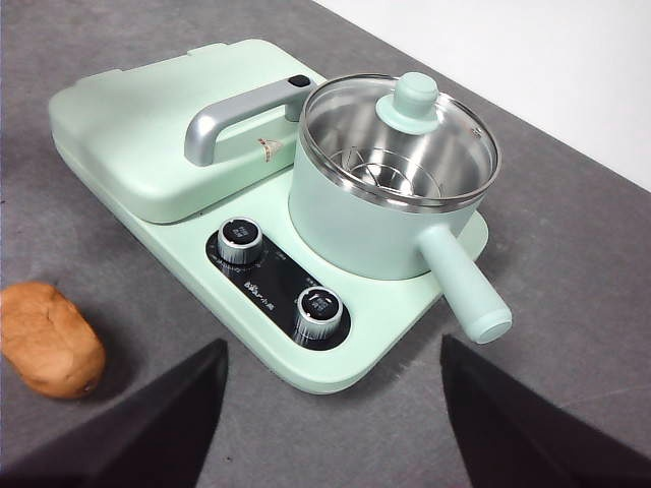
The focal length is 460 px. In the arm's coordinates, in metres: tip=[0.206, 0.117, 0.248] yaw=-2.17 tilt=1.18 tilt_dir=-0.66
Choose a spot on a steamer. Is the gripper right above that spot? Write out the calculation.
Steamer: at (356, 218)
Where the gripper would land: below the picture
Error right in the picture ≈ 0.032 m
Error up in the picture ≈ 0.179 m
Picture right, in the arm's axes = (cos(yaw), sin(yaw)) = (cos(-2.17), sin(-2.17)) = (-0.564, -0.826)
Picture up, in the arm's axes = (-sin(yaw), cos(yaw)) = (0.826, -0.564)
Move = error right × picture right + error up × picture up = 0.032 × (-0.564, -0.826) + 0.179 × (0.826, -0.564) = (0.130, -0.127) m
Target = tip + move = (0.206, 0.117) + (0.130, -0.127) = (0.336, -0.010) m
Distance to move = √(0.130² + (-0.127)²) = 0.182 m
Lined up (within 0.02 m)? 0.182 ≥ 0.02, so no
